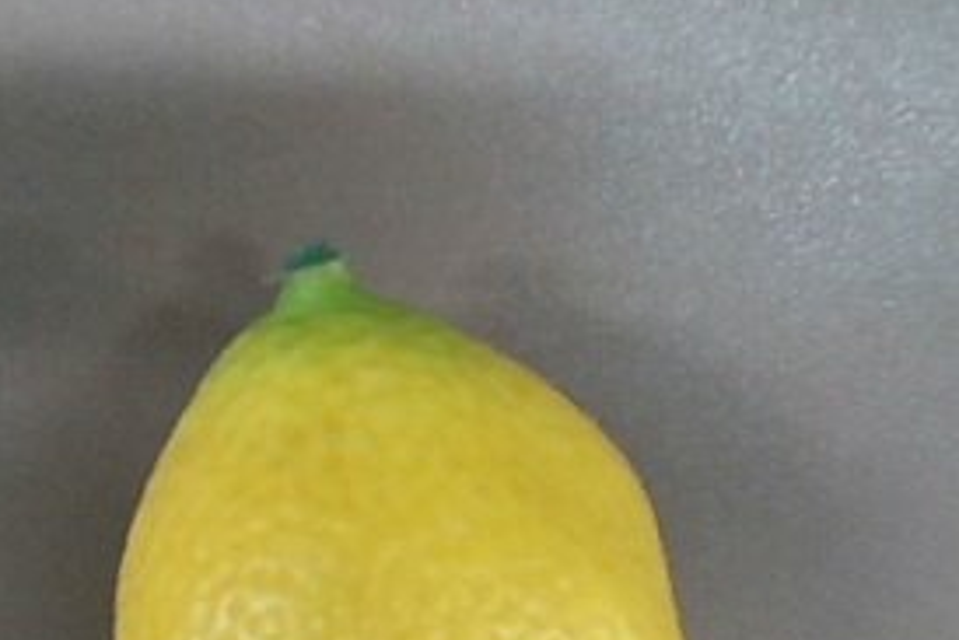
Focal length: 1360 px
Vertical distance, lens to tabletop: 166 millimetres
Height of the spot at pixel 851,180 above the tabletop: 0 millimetres
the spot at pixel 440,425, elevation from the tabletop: 39 millimetres
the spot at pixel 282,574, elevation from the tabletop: 47 millimetres
